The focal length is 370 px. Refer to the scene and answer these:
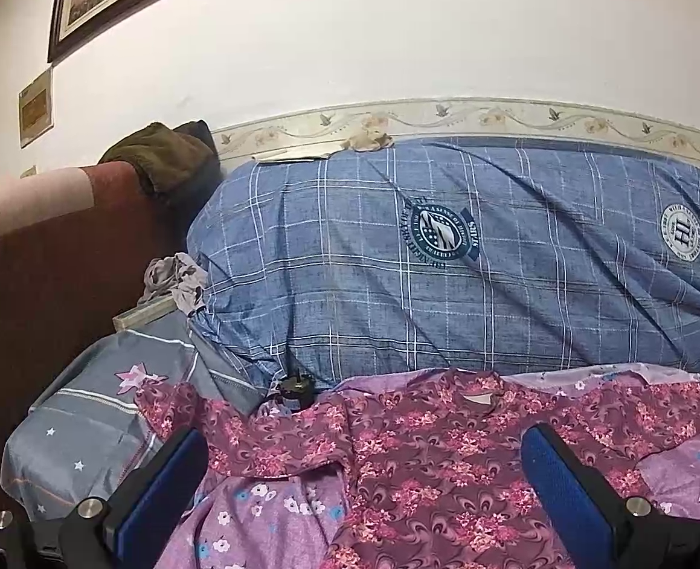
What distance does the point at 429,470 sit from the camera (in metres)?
0.449

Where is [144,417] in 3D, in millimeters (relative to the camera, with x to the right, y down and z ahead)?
(-307, 189, 465)

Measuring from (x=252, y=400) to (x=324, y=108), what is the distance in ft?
2.358

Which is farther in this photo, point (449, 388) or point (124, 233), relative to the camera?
point (124, 233)

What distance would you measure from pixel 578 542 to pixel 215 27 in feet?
4.066

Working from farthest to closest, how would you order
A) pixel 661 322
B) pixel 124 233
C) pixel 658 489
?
pixel 124 233, pixel 661 322, pixel 658 489

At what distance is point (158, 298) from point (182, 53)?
2.478 ft

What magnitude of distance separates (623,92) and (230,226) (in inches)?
42.12

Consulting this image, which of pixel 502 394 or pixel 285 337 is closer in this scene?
pixel 502 394

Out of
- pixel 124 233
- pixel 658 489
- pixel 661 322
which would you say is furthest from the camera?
pixel 124 233

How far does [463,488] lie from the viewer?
1.314 feet

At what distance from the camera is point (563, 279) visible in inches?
23.49

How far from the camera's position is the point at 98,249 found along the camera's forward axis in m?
0.635

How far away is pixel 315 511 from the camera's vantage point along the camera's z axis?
400 millimetres

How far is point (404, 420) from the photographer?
0.569 metres

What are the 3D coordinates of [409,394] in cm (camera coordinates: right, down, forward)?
(10.2, 18.9, 61.6)

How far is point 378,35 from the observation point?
2.655 ft

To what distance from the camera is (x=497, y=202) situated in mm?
635

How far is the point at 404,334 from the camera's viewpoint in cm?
65.9

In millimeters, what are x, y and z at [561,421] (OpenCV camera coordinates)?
(340, 213, 498)

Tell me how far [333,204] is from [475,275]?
0.969ft

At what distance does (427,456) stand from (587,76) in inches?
39.16

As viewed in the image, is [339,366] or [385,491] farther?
[339,366]
